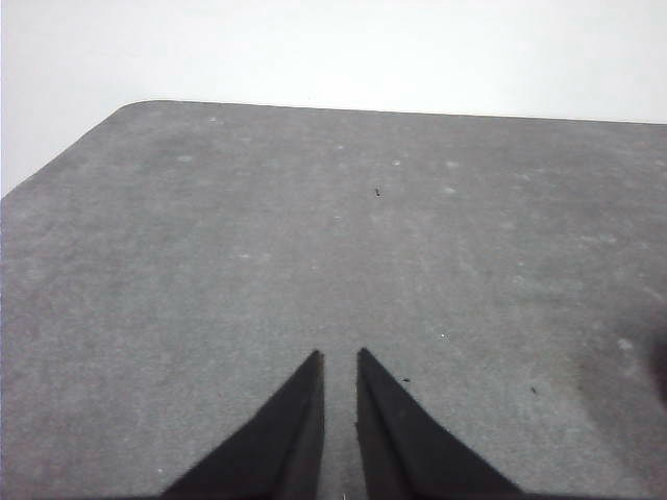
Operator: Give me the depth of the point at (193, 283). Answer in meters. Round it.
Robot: 0.33 m.
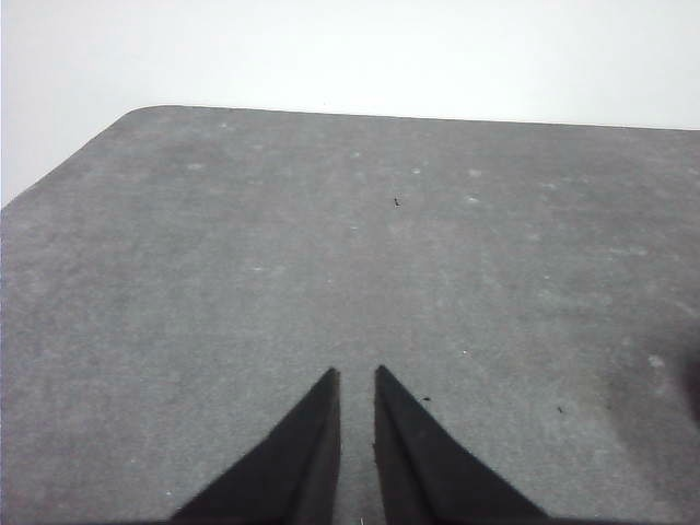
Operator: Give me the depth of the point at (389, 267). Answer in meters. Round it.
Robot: 0.38 m.
